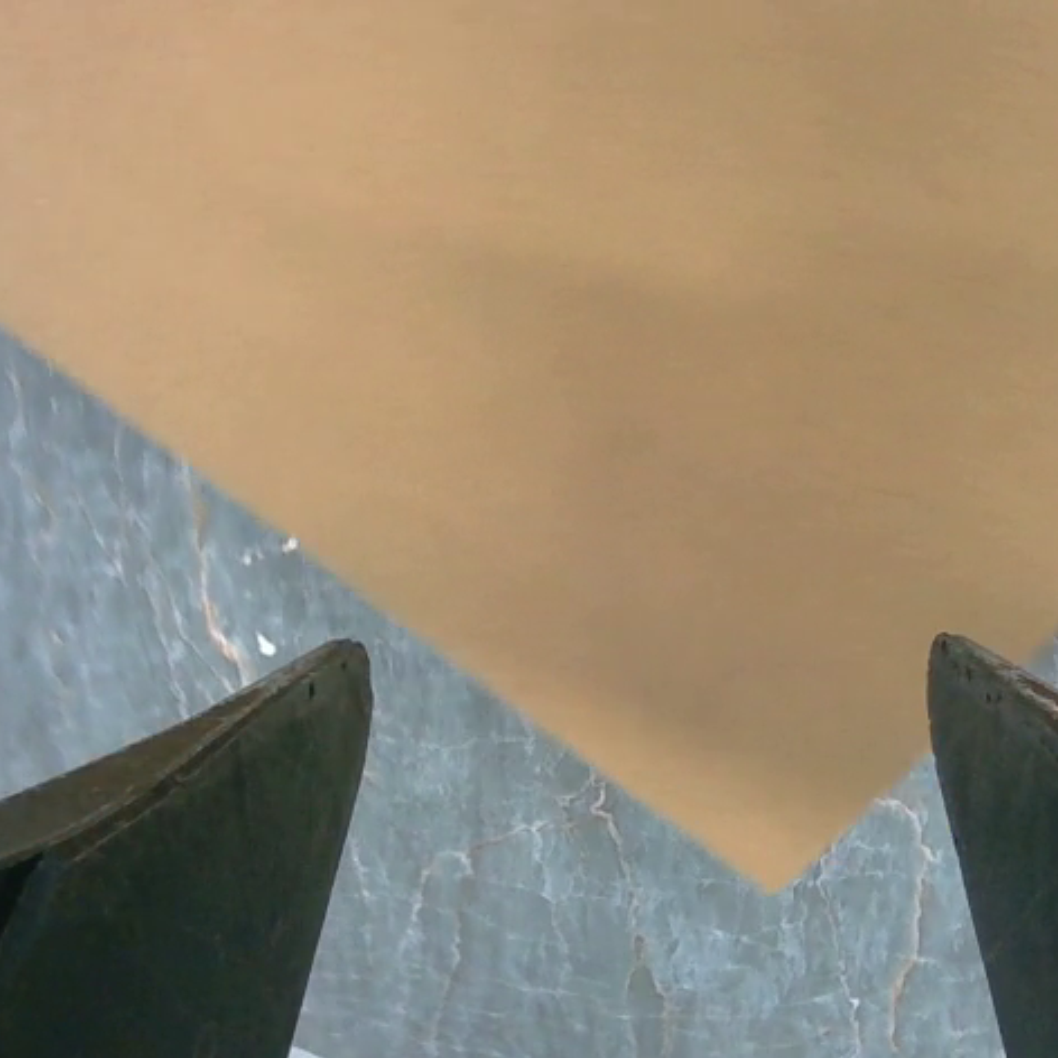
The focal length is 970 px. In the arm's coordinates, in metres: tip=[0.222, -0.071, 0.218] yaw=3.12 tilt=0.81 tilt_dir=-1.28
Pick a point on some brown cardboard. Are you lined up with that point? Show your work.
Brown cardboard: pixel (722, 330)
Spot straight below the gripper: (759, 577)
Gap right in the picture ≈ -0.004 m
Gap up in the picture ≈ 0.057 m
Picture right, in the arm's axes = (cos(yaw), sin(yaw)) = (cos(3.12), sin(3.12)) = (-1.000, 0.022)
Picture up, in the arm's axes = (-sin(yaw), cos(yaw)) = (-0.022, -1.000)
Move = gap right * picture right + gap up * picture up = -0.004 * (-1.000, 0.022) + 0.057 * (-0.022, -1.000) = (0.003, -0.057) m
New position = tip + move = (0.222, -0.071) + (0.003, -0.057) = (0.225, -0.128) m
Length of the move = sqrt(0.003^2 + (-0.057)^2) = 0.057 m
Lined up (within 0.02 m)? 0.057 >= 0.02, so no
